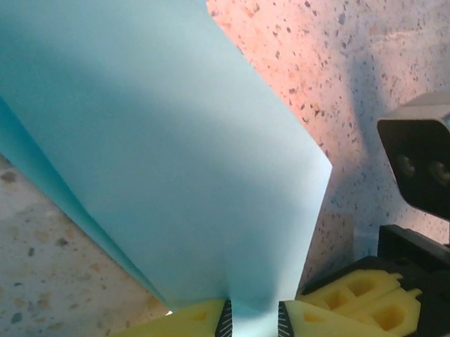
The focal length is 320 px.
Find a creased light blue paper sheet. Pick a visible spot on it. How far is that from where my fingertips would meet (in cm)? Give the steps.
Where the fingertips would meet: pixel (255, 315), depth ≈ 9.3 cm
Creased light blue paper sheet: pixel (138, 117), depth ≈ 7.6 cm
Ahead = object depth − fingertip depth = 7.6 − 9.3 = -1.7 cm
Right of the fingertips ≈ -2.8 cm
Down from the fingertips ≈ -5.3 cm
Total distance = √(ahead² + right² + down²) = √((-1.7)² + (-2.8)² + (-5.3)²) = 6.2 cm
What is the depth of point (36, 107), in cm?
6.5
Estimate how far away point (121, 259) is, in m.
0.083
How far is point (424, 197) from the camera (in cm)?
12.6
